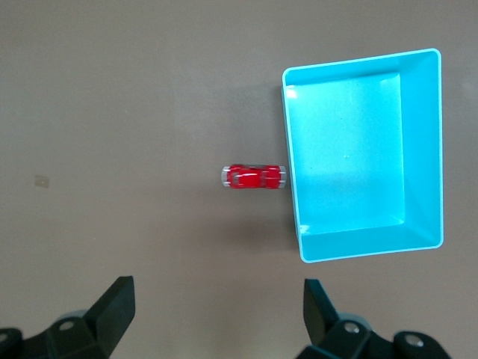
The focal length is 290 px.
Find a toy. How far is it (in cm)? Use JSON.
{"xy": [253, 177], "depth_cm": 53.1}
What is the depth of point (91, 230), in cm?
59.7
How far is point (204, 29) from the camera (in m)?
0.529
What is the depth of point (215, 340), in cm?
63.0
